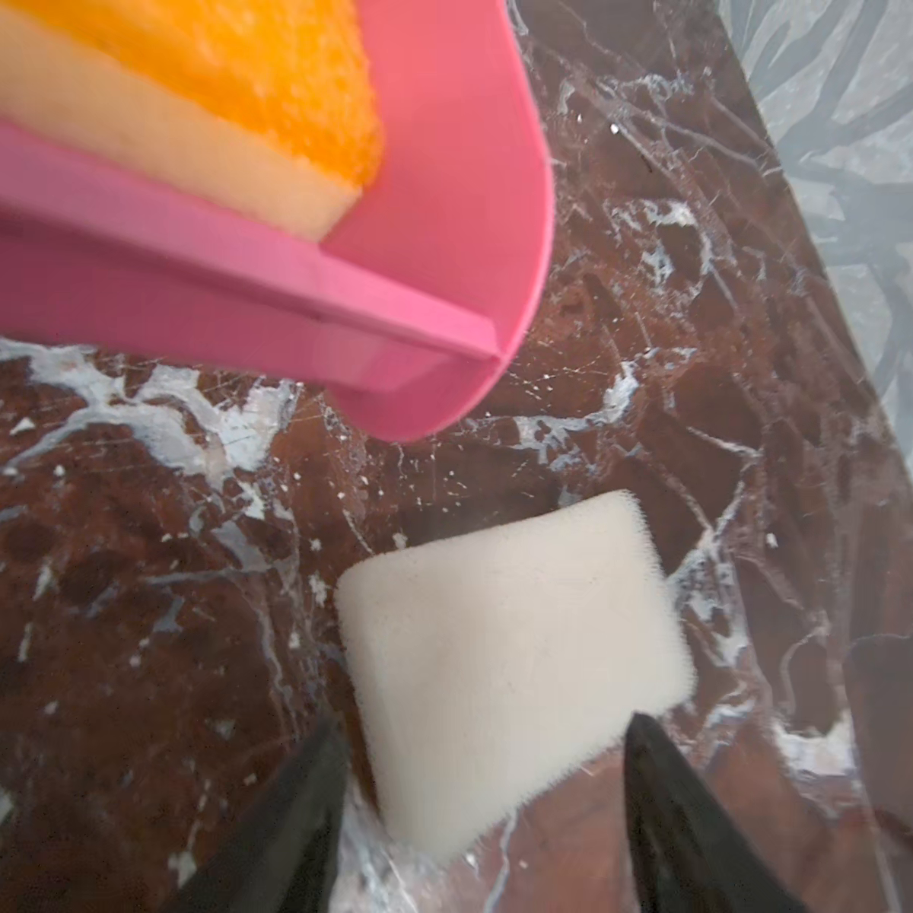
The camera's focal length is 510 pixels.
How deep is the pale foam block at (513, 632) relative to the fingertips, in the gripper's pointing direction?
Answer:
The pale foam block at (513, 632): 5.1 cm.
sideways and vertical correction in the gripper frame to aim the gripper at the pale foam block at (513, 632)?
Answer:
Move the gripper 0.9 cm right and 2.5 cm down.
